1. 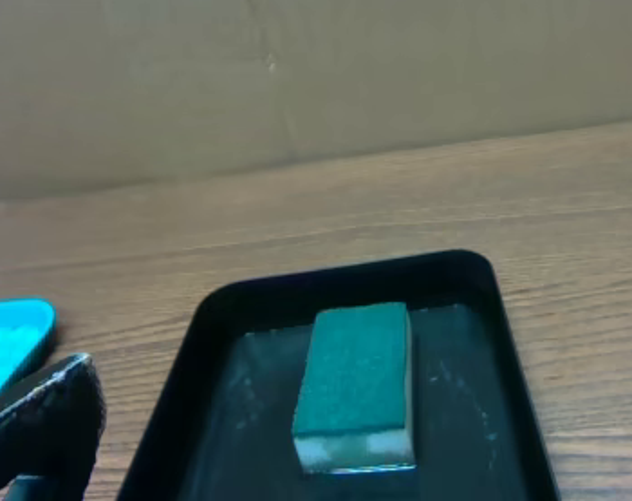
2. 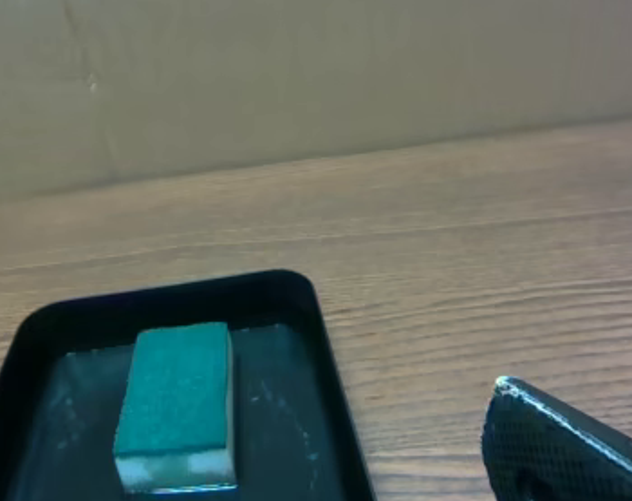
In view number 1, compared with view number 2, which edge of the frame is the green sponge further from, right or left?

left

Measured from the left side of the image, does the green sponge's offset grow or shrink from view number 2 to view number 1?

grow

